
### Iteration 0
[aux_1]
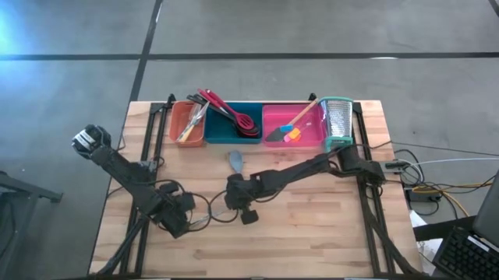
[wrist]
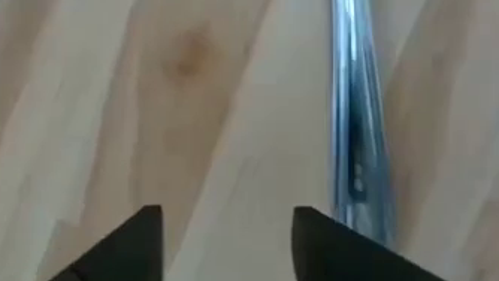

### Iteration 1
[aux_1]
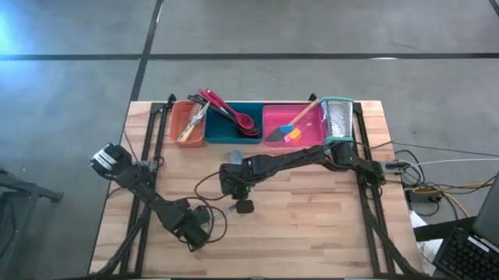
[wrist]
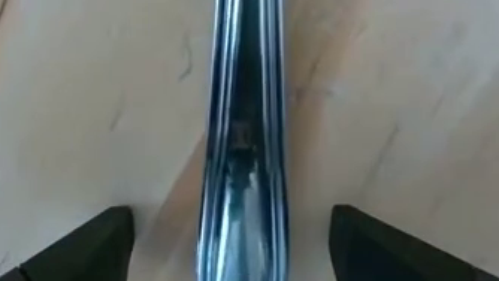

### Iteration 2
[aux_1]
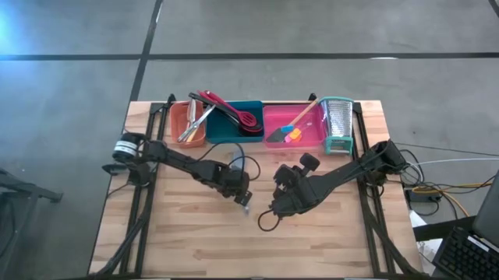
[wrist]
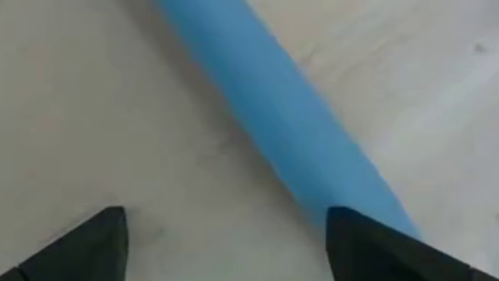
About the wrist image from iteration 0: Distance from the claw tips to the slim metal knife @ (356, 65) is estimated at 78 mm.
